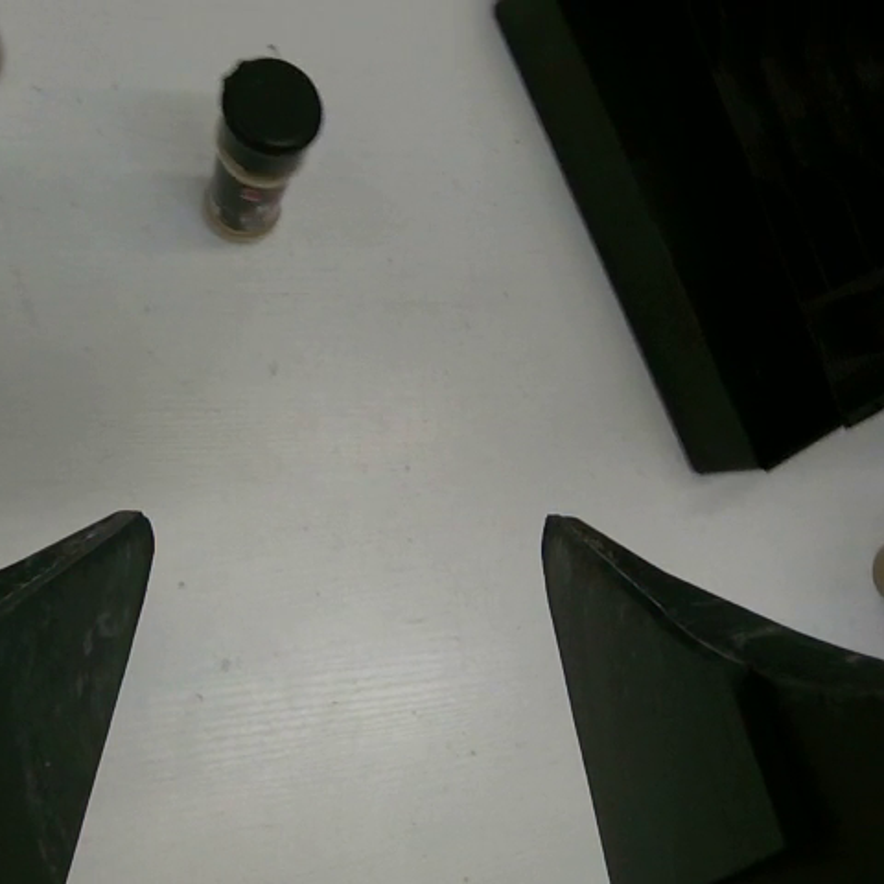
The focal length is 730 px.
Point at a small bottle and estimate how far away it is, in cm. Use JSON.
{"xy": [269, 105], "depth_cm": 28.3}
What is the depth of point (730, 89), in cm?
47.2
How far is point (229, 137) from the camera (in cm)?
28.7
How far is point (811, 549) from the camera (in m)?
0.472
